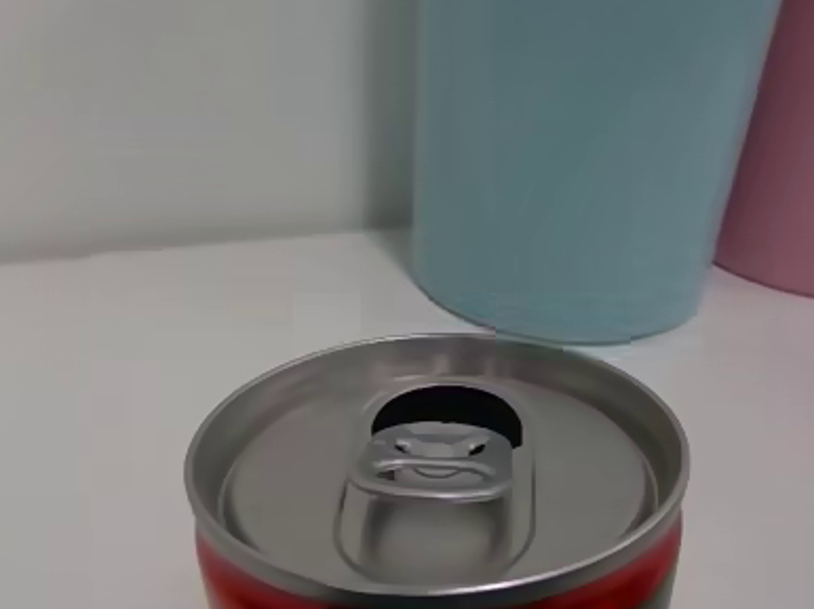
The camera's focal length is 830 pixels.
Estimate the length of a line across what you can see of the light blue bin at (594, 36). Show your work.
Actual size ≈ 13.7 cm
Endpoints: (422, 28), (765, 44)
Apparent size = sqrt((765 - 422)^2 + (44 - 28)^2) = 343 px
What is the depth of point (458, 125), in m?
0.343
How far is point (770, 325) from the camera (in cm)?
41.4
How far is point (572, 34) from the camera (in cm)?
30.4
